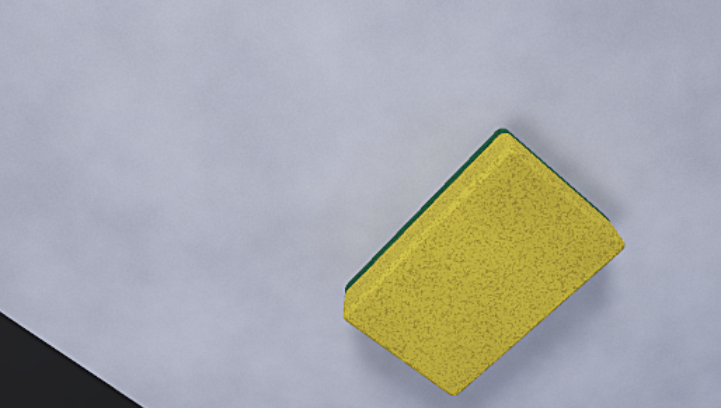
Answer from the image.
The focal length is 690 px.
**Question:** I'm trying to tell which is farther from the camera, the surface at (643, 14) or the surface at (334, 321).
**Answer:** The surface at (334, 321)

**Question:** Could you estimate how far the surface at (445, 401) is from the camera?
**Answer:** Approx. 36.2 cm

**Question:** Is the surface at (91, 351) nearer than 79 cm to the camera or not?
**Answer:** Yes

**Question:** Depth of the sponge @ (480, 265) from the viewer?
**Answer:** Approx. 29.7 cm

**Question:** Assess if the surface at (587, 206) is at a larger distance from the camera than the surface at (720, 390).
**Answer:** No

